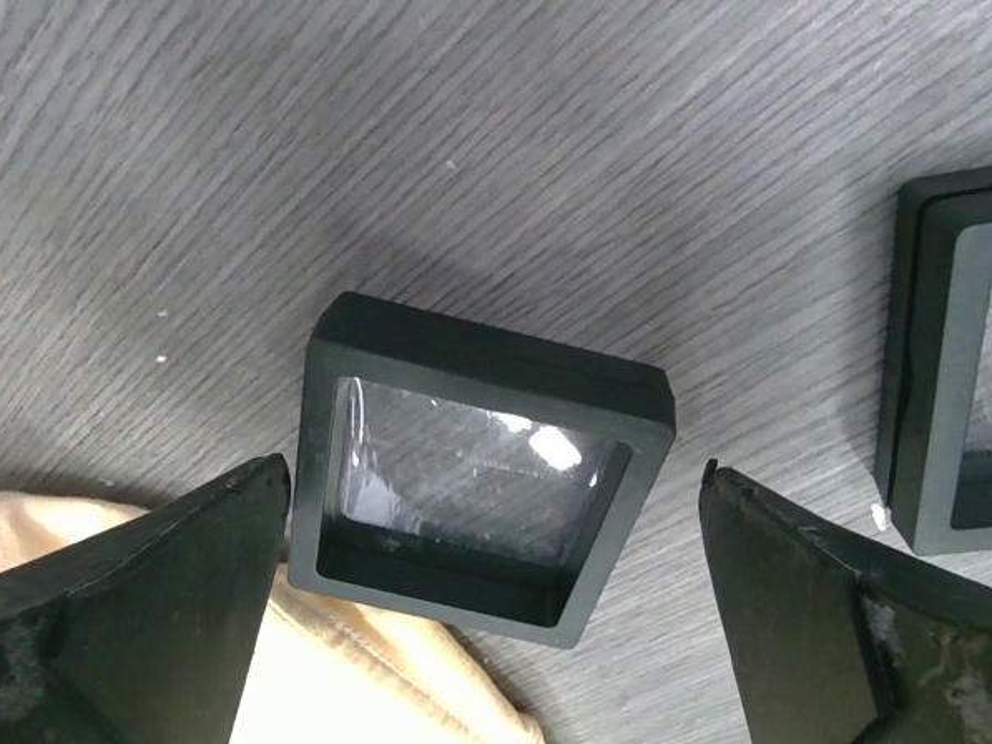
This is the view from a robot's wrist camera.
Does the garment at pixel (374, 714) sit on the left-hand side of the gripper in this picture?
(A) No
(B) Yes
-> (B) Yes
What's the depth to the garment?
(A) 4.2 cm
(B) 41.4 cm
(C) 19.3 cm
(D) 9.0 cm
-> (C) 19.3 cm
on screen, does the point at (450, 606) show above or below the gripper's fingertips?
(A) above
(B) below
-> (B) below
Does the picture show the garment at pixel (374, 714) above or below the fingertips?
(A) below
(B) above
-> (A) below
